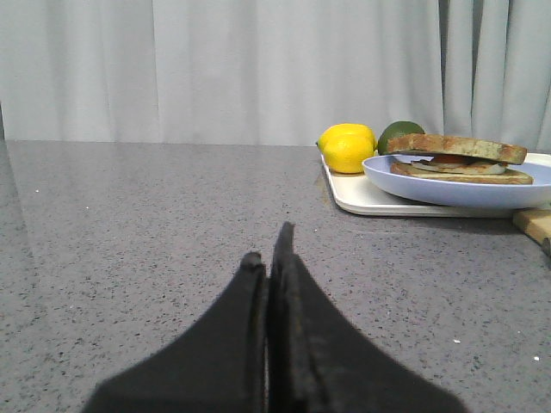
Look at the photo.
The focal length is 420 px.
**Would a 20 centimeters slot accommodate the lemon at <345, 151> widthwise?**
Yep

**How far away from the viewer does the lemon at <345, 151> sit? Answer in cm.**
57.7 centimeters

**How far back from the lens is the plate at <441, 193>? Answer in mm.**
410 millimeters

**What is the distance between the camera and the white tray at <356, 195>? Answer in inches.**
20.2 inches

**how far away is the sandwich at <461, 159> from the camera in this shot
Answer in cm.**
49.0 centimeters

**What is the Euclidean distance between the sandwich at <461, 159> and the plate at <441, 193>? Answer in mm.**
104 millimeters

